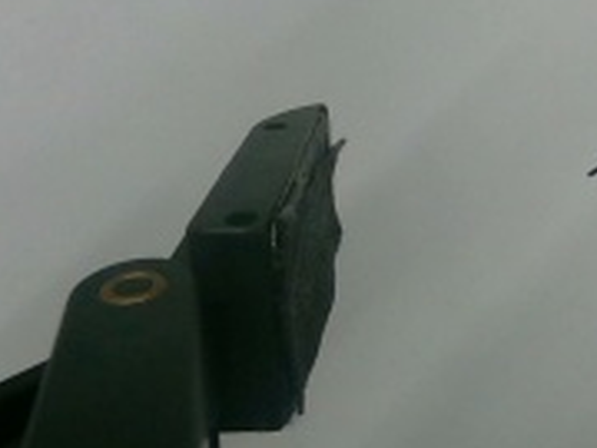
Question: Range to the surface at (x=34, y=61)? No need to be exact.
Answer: 20 centimeters

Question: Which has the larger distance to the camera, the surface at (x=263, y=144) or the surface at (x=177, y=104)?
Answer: The surface at (x=177, y=104)

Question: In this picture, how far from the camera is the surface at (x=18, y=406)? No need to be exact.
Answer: 8 centimeters

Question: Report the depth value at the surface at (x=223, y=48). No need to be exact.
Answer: 20 centimeters

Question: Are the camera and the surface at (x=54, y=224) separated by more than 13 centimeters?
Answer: Yes

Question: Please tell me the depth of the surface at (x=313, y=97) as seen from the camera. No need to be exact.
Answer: 20 centimeters

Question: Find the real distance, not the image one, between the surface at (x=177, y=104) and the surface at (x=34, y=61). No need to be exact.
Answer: 4 centimeters

